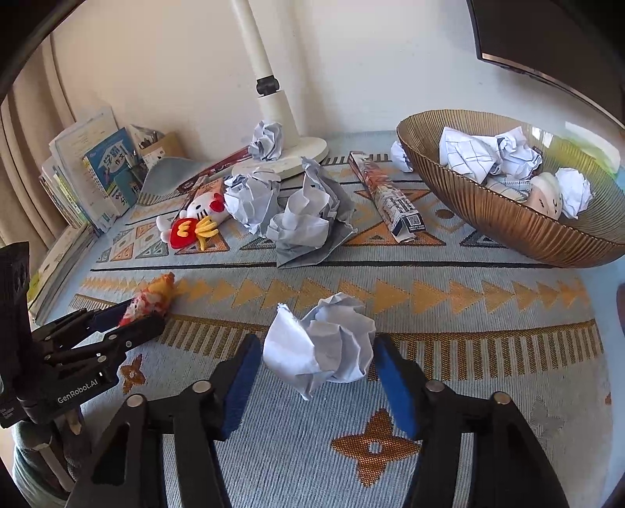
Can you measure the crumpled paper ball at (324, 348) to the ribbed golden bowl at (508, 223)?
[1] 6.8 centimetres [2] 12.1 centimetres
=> [2]
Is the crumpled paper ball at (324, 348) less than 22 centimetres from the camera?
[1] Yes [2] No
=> [1]
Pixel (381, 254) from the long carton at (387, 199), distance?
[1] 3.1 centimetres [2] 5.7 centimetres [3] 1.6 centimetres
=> [2]
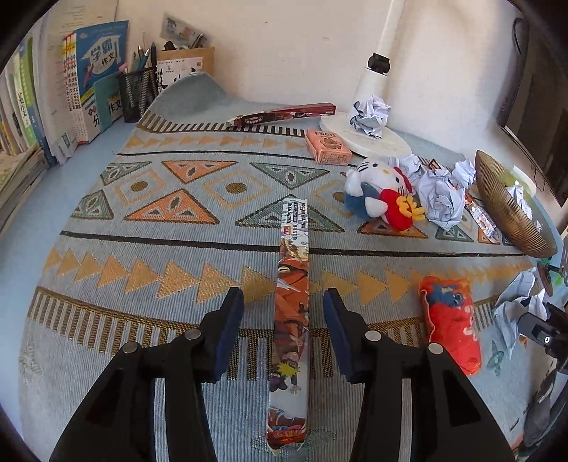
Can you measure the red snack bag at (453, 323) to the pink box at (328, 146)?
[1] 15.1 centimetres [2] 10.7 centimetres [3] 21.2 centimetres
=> [3]
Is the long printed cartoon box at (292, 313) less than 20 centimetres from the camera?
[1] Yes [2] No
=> [1]
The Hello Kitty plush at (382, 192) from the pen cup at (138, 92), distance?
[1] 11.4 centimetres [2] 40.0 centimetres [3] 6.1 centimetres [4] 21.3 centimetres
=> [2]
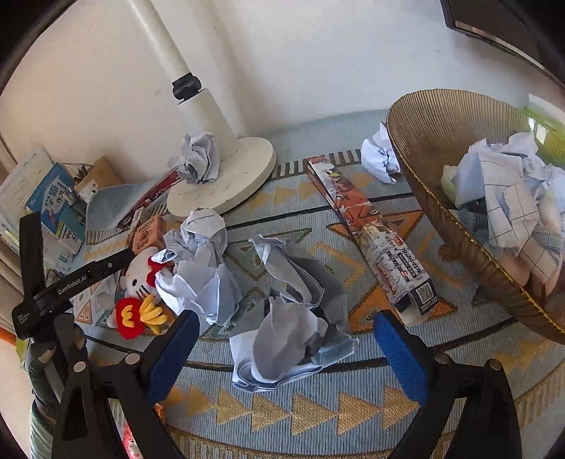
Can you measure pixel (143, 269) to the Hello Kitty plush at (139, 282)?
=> 1.2 centimetres
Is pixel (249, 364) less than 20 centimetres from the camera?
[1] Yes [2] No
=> [1]
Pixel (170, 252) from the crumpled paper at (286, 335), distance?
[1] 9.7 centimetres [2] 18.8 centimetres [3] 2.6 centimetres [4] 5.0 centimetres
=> [1]
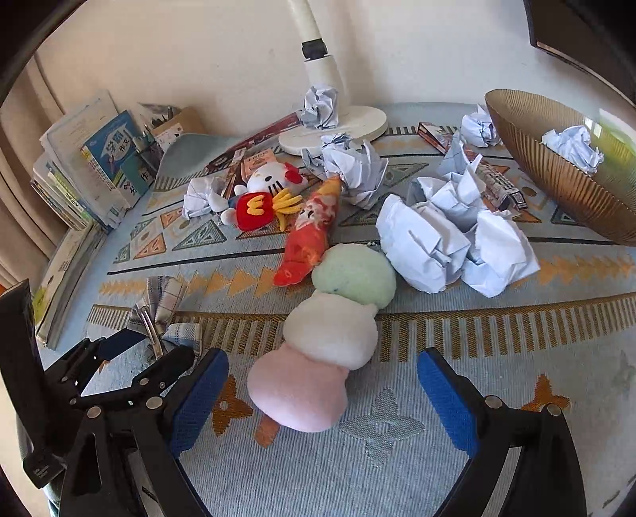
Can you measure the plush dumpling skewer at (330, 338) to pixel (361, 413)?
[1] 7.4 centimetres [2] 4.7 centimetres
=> [2]
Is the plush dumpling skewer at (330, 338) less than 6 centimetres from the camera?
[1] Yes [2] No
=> [2]
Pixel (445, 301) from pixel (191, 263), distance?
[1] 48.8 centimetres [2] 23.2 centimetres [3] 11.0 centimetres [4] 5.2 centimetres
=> [2]
